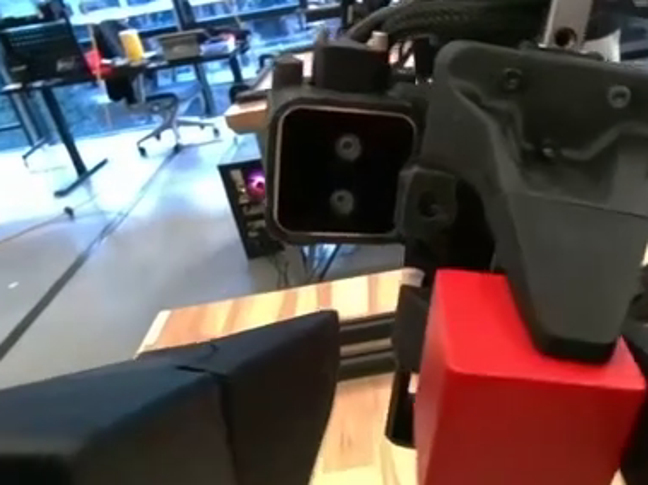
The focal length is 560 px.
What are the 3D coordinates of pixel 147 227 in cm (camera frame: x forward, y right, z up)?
(337.2, -99.6, 8.5)

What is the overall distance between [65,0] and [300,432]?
466.8 centimetres

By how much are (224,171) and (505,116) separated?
2522 mm

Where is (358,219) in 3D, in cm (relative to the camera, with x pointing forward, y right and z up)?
(17.8, 1.1, 0.7)

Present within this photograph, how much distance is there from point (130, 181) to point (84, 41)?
98.1 cm

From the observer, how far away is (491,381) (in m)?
0.07

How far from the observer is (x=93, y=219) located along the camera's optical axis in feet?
12.07

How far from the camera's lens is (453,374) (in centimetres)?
7.3

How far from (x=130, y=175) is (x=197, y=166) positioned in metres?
0.51

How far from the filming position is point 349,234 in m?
0.18

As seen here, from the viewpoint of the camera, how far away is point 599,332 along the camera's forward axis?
72 millimetres

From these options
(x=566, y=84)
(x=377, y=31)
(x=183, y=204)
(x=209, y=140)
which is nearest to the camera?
(x=566, y=84)

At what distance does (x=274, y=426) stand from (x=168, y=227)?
3351mm

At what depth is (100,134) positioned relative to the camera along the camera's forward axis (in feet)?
14.66

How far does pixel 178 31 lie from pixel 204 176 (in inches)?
39.12

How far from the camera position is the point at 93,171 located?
436.4 centimetres

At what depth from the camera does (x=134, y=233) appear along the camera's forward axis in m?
3.36

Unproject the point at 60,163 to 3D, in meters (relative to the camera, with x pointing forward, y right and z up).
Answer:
(4.644, -2.023, 0.622)

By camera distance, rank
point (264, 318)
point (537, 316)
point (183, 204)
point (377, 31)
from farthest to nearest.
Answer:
point (183, 204) > point (264, 318) > point (377, 31) > point (537, 316)

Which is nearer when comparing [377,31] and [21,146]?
[377,31]

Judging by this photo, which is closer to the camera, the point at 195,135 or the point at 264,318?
the point at 264,318

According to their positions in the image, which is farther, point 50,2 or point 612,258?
point 50,2

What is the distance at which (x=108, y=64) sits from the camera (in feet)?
13.21
